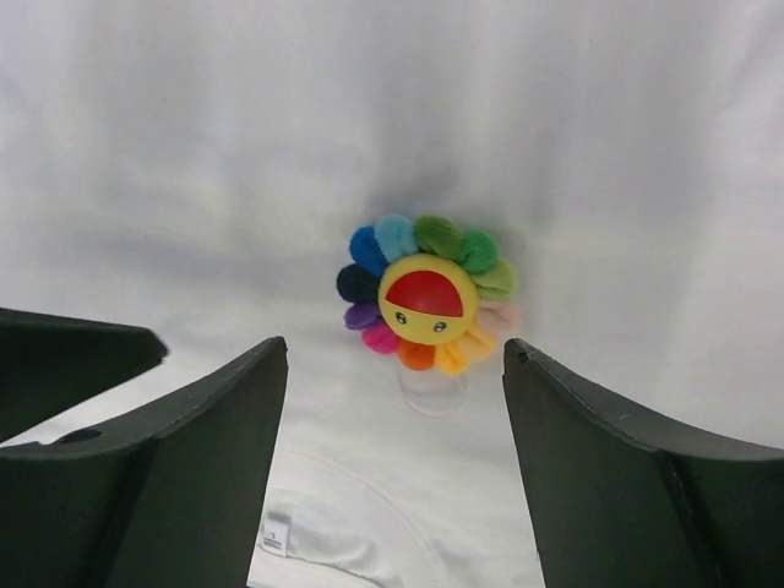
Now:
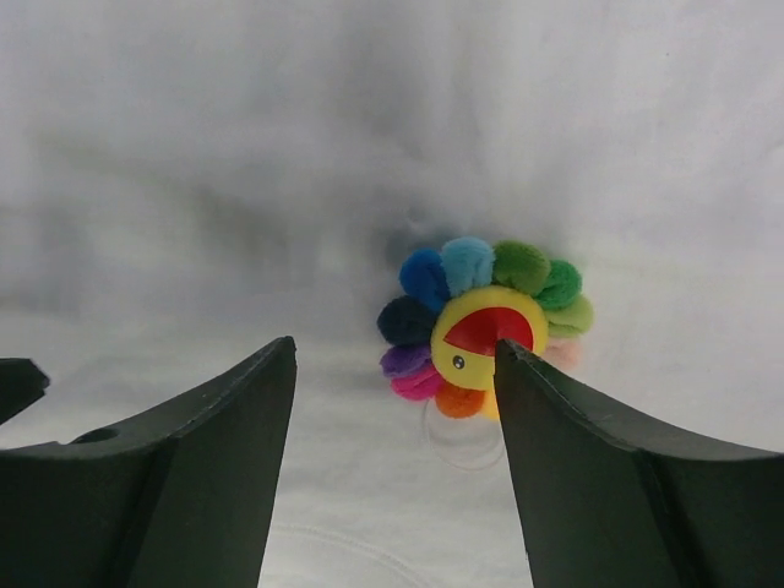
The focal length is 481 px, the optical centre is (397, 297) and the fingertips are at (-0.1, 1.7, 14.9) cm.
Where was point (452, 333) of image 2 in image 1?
[391, 293]
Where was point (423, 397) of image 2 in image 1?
[387, 351]
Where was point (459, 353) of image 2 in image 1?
[400, 310]
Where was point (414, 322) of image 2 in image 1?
[363, 285]
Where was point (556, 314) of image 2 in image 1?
[481, 277]
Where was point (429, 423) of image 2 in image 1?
[398, 375]
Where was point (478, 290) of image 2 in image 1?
[407, 257]
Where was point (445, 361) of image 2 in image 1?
[390, 317]
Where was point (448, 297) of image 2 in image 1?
[386, 263]
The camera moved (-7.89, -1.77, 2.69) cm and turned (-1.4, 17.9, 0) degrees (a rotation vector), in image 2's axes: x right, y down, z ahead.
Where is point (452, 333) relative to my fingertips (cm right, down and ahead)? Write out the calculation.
In image 1: (391, 293)
Lens distortion: small
Corrected for the turn = (391, 293) rotated by (1.4, -17.9, 0) degrees = (235, 281)
Parallax in x = 235 - 452 = -217 px
Pixels from centre = 235 - 397 = -162 px
Depth = (focal length * move right - pixels from centre * move ahead) / parallax = (481 * (-7.89) - (-162) * 2.69) / (-217) = (-3795.09 - (-435.78)) / (-217) = -3359.31 / (-217) = 15.5 cm
Right of the camera = (x - centre x) * depth / focal length = (452 - 397) * 15.5 / 481 = 1.8 cm
Down from the camera = (y - centre y) * depth / focal length = (333 - 297) * 15.5 / 481 = 1.2 cm
Offset = (right, down, depth) - fingertips = (1.8, 1.2, 15.5) - (-0.1, 1.7, 14.9) = (1.9, -0.5, 0.6) cm
If I closed now, would that point be between the fingertips? maybe
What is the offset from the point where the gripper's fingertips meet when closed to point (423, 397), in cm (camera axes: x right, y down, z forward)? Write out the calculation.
In image 1: (387, 351)
Lens distortion: small
Corrected for the turn = (387, 351) rotated by (1.4, -17.9, 0) degrees = (231, 342)
Parallax in x = 231 - 423 = -192 px
Pixels from centre = 231 - 397 = -166 px
Depth = (focal length * move right - pixels from centre * move ahead) / parallax = (481 * (-7.89) - (-166) * 2.69) / (-192) = (-3795.09 - (-446.54)) / (-192) = -3348.55 / (-192) = 17.4 cm
Right of the camera = (x - centre x) * depth / focal length = (423 - 397) * 17.4 / 481 = 0.9 cm
Down from the camera = (y - centre y) * depth / focal length = (397 - 297) * 17.4 / 481 = 3.6 cm
Offset = (right, down, depth) - fingertips = (0.9, 3.6, 17.4) - (-0.1, 1.7, 14.9) = (1.0, 1.9, 2.5) cm
If I closed now, would that point be between the fingertips? no
